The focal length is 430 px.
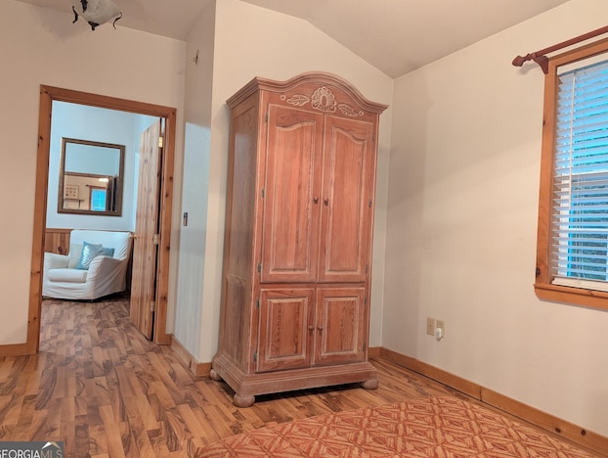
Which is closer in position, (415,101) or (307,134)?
(307,134)

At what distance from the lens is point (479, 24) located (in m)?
2.75

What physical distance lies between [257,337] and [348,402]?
69cm

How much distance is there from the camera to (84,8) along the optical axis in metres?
2.88

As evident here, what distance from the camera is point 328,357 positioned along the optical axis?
2759 mm

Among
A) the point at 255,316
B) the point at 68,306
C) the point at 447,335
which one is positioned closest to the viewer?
the point at 255,316

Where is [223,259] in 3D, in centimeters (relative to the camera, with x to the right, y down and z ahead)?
(-56, 21, 300)

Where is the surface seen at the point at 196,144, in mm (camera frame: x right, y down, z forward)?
(-815, -644, 3304)

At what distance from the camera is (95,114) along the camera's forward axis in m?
6.51

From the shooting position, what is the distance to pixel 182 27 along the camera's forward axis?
3.51 m

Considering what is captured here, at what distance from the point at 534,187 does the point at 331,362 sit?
161 centimetres

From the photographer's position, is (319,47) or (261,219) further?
(319,47)

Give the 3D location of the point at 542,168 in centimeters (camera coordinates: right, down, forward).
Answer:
(134, -34, 244)

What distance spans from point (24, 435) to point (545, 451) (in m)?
2.15

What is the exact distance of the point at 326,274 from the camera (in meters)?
2.75

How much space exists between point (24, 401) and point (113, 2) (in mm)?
2638

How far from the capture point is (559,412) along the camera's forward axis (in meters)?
2.30

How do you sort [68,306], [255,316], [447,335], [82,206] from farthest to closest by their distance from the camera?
[82,206]
[68,306]
[447,335]
[255,316]

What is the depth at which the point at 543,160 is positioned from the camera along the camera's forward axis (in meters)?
2.43

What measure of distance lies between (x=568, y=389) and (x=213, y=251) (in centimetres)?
224

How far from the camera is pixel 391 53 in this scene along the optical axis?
132 inches

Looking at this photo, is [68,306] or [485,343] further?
[68,306]

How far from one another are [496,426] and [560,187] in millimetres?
1632
